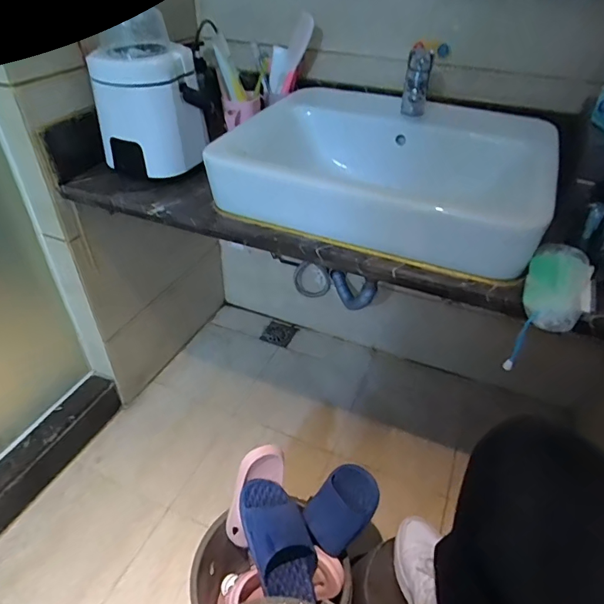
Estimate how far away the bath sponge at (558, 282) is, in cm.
59.4
